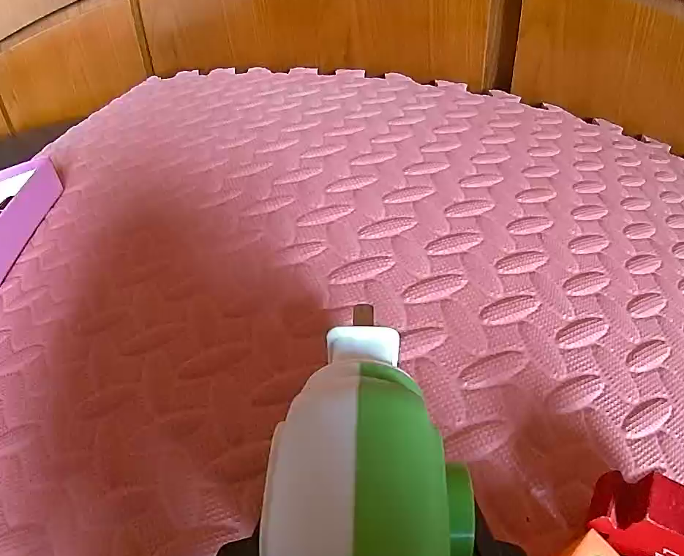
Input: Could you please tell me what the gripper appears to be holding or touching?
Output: A green and white object with a narrow tip
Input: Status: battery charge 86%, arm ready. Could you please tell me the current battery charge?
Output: The battery charge is 86%.
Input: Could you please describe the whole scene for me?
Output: A textured pink foam mat with a jagged interlocking edge covers most of the view, with wooden panels behind it. A green and white object with a narrow tip points forward from the bottom centre. Part of a purple object shows at the left edge, and something red and orange is in the bottom right corner.
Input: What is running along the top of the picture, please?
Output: Brown wooden panels
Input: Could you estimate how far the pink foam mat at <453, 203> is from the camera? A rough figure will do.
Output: 23 cm.
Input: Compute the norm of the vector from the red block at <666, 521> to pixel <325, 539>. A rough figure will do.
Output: 8 cm.
